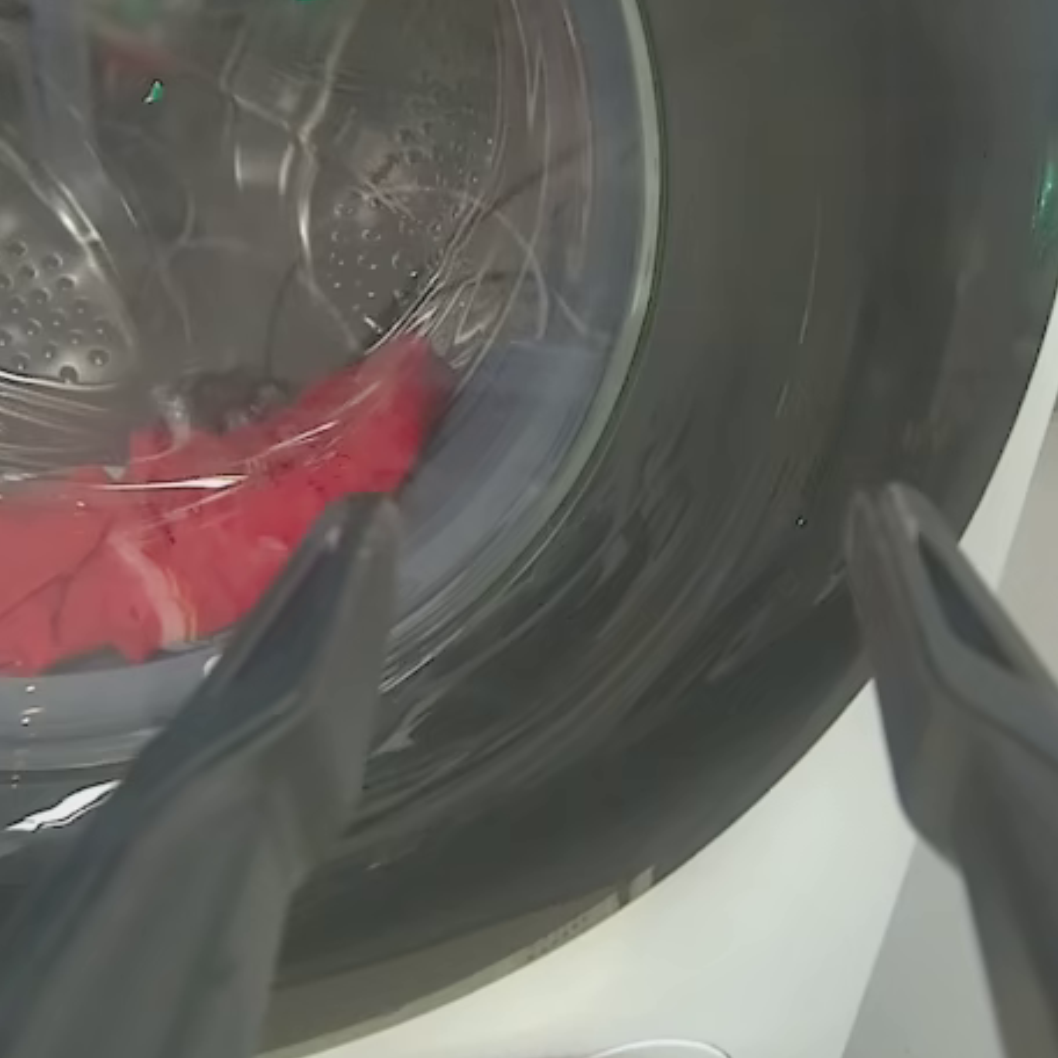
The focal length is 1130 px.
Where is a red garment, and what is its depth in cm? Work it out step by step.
Location: (112, 555)
Endpoints: (132, 441), (181, 647)
Span in the image = √((181 - 132)² + (647 - 441)²) = 212 px
Real span ≈ 6.9 cm
Distance from the camera = focal length · real span / span in the image = 1130 · 6.9 / 212 = 36.8 cm
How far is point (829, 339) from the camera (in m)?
0.284
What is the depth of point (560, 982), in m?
0.424
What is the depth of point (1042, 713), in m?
0.070
